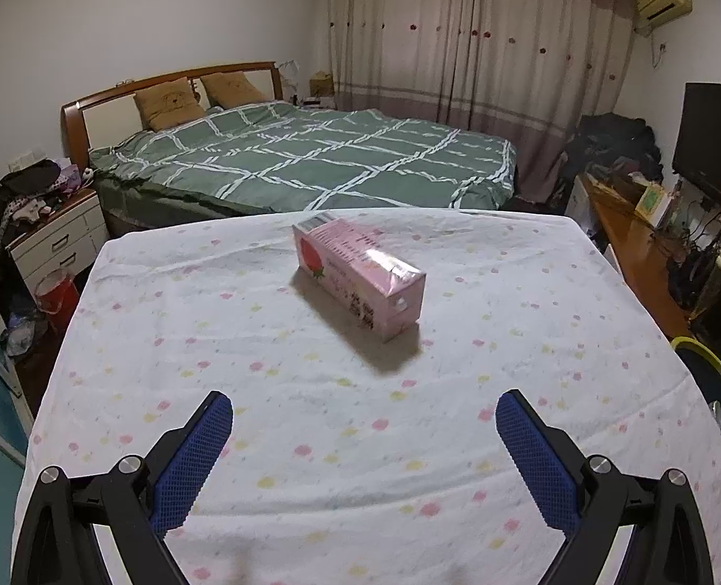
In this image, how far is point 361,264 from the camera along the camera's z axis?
23.5 cm

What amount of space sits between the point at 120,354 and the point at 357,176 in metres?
0.95

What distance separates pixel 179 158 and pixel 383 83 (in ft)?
7.44

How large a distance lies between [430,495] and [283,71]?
10.898 feet

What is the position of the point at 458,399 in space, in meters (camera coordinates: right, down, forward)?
(0.066, 0.071, 0.204)

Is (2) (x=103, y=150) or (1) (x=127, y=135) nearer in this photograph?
(2) (x=103, y=150)

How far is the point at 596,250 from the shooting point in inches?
14.05

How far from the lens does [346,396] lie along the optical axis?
20.3 centimetres

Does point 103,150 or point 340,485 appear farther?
point 103,150

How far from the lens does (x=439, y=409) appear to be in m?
0.20

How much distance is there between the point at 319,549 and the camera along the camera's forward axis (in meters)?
0.13

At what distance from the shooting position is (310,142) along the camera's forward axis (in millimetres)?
1434

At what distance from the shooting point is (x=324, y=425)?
18.5cm

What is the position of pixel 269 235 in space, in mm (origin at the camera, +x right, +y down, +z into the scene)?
(-94, -60, 328)

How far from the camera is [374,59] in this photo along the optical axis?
2.58 m

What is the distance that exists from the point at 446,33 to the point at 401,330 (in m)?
3.13
